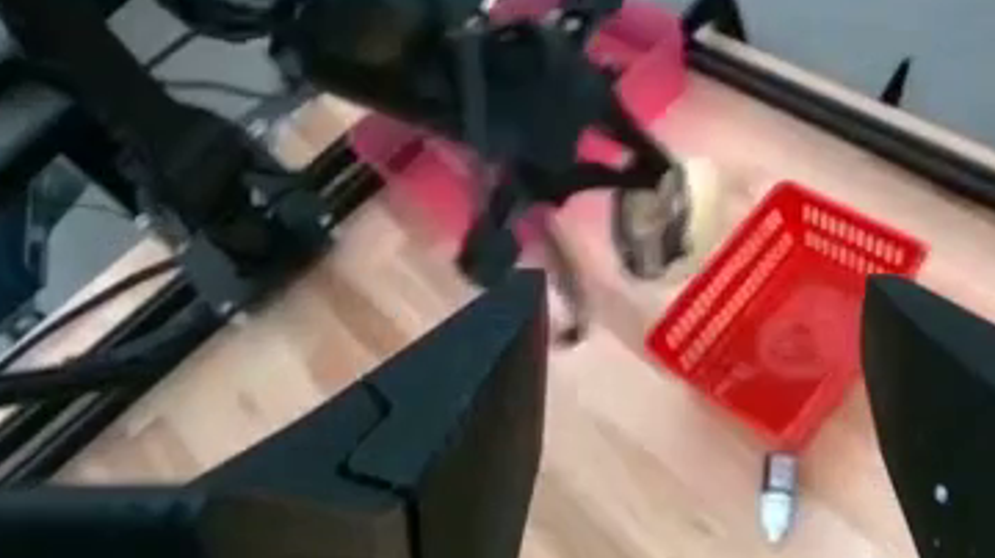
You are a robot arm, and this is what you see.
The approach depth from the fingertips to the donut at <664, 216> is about 37.5 cm.
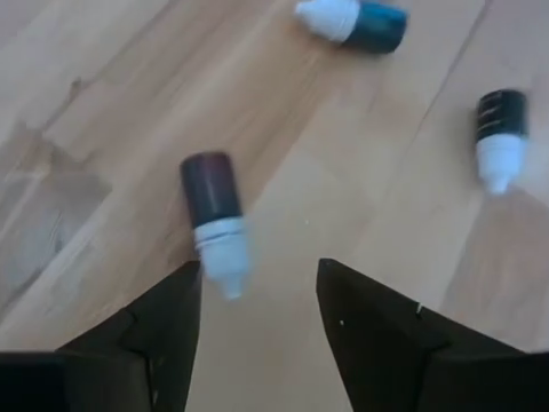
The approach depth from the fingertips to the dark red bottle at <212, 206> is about 2.2 cm.
